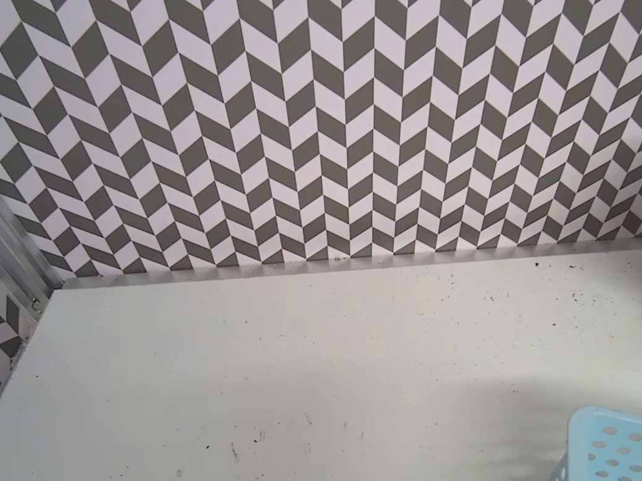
Please report the distance between the lens and the point at [157, 234]. Give it in cm. Answer: 46.2 centimeters
Tell me which of the point at [628, 472] and the point at [64, 5] sits nearer to the lens. Answer: The point at [628, 472]
Which is the far one, the point at [389, 125] or the point at [620, 234]? Answer: The point at [620, 234]
Distance of the point at [289, 466] from the lens? Give it in cm. Answer: 30.1 centimeters
